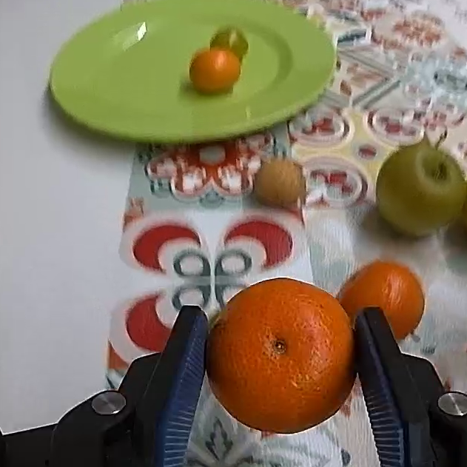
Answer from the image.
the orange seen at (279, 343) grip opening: 3.5 cm
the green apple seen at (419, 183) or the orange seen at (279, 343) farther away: the green apple
